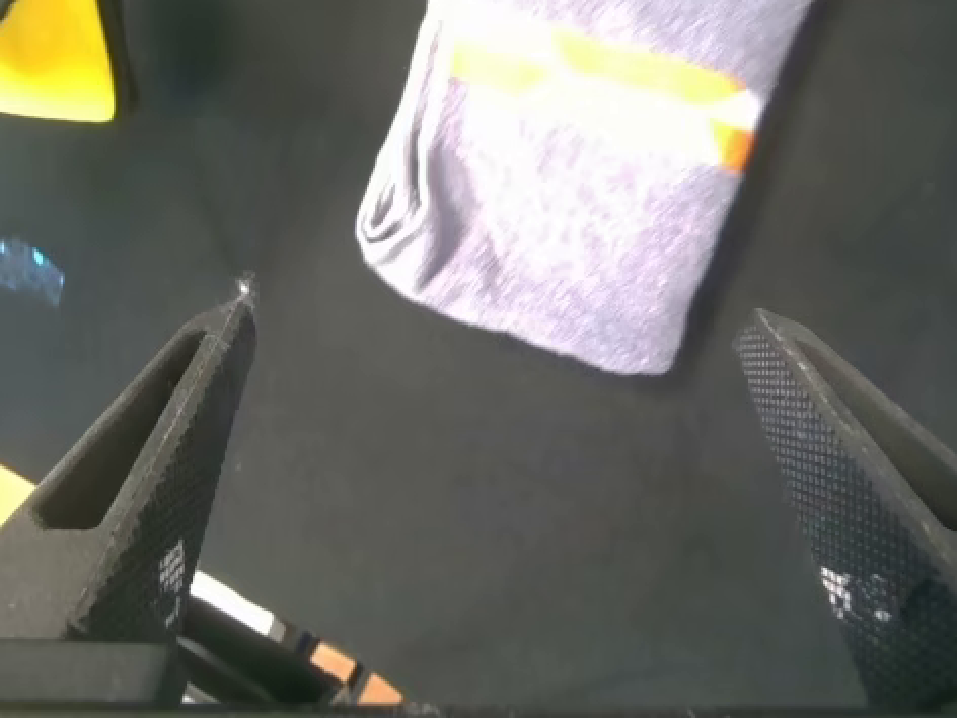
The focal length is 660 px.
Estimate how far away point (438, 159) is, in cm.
31.3
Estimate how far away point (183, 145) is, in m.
0.406
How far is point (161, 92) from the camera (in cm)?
40.7
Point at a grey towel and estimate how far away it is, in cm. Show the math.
Location: (556, 179)
Edge pixels: (411, 78), (735, 188)
Apparent span = √((735 - 411)² + (188 - 78)²) = 342 px
True span ≈ 15.4 cm
Depth = focal length · true span / apparent span = 660 · 15.4 / 342 = 29.7 cm
